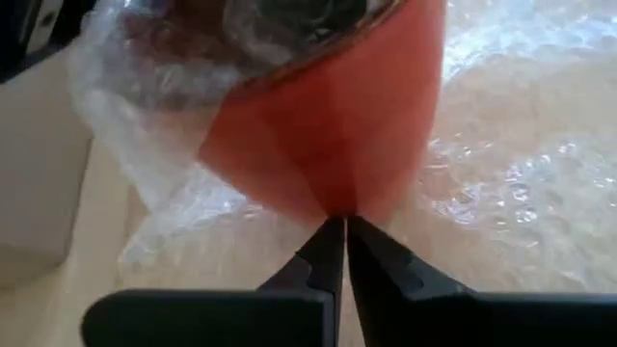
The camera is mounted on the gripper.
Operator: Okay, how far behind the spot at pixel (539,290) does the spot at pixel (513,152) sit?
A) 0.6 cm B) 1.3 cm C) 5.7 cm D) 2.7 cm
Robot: D) 2.7 cm
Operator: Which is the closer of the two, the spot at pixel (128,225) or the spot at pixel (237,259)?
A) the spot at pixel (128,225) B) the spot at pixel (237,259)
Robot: B) the spot at pixel (237,259)
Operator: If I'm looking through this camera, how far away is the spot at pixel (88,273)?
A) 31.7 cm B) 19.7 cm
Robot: B) 19.7 cm
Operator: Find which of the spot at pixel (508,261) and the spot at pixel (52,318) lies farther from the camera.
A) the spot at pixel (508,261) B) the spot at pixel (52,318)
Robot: B) the spot at pixel (52,318)
